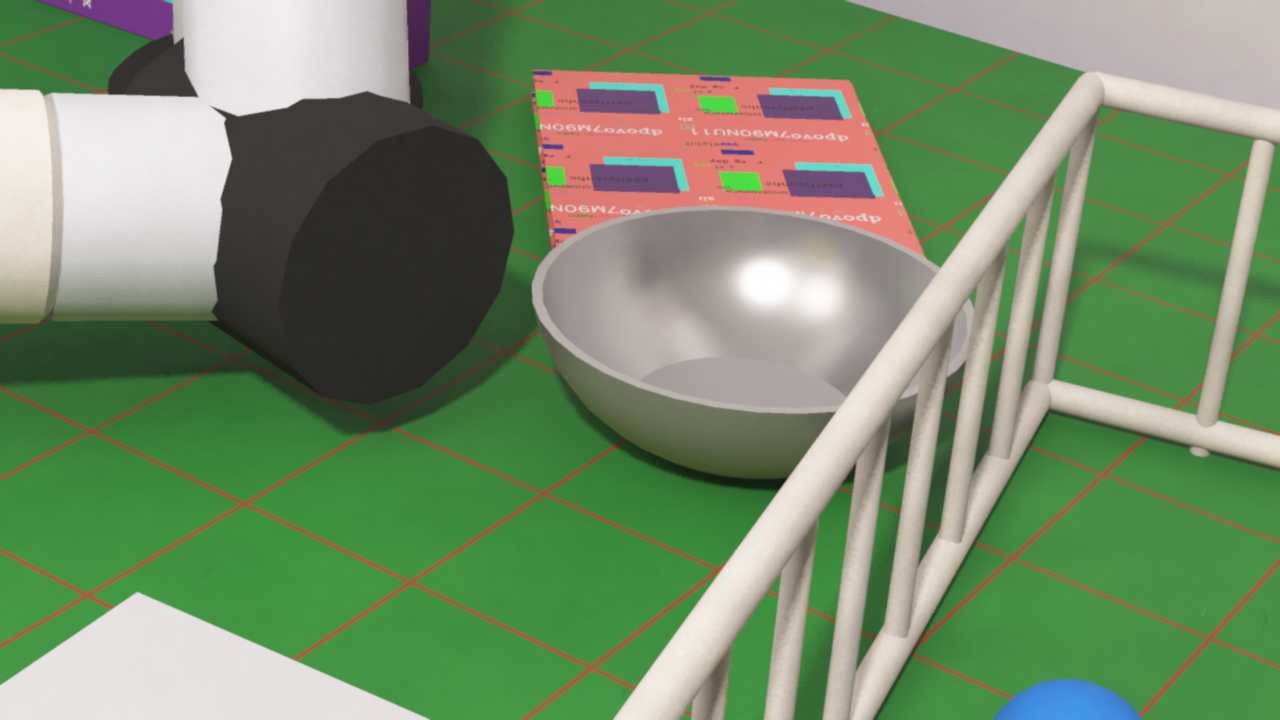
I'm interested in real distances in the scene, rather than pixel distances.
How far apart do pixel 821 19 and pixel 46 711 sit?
1.867 feet

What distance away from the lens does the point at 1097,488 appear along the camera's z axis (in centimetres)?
70.9

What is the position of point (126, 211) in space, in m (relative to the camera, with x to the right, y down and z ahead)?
(-0.134, -0.039, 0.647)

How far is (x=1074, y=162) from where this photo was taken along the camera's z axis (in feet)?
2.314

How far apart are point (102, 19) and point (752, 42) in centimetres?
25.7

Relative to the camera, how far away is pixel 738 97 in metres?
0.920

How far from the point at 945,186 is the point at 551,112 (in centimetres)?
14.4

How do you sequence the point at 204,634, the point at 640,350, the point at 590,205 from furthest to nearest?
1. the point at 590,205
2. the point at 640,350
3. the point at 204,634

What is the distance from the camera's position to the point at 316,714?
0.550m

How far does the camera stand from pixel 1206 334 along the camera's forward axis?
0.799 meters

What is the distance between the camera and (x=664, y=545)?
666mm

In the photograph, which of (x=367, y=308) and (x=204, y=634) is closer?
(x=204, y=634)

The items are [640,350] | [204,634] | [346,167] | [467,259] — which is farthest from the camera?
[640,350]

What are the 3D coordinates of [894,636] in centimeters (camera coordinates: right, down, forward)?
(6.3, 6.9, 61.7)

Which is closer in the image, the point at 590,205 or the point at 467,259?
the point at 467,259

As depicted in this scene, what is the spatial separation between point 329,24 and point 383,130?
3.8 cm

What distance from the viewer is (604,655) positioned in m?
0.619

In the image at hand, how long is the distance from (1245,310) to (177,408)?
1.150 feet

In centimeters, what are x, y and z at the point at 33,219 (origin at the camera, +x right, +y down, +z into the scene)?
(-15.6, -3.6, 63.8)

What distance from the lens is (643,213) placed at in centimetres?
75.2

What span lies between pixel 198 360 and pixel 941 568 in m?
0.235

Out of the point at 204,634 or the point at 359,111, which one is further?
the point at 359,111

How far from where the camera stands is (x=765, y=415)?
65.0 centimetres
